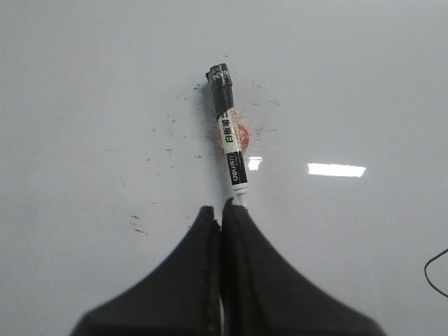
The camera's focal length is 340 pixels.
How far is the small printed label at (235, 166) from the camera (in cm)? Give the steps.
True size ≈ 2.8 cm
Endpoints: (233, 152), (239, 183)
Size in the image = sqrt((239 - 233)^2 + (183 - 152)^2) = 32 px
Distance = focal length * true size / size in the image = 340 * 2.8 / 32 = 29.7 cm
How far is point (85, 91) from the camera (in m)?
0.329
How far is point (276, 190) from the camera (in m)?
0.322
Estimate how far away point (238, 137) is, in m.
0.303
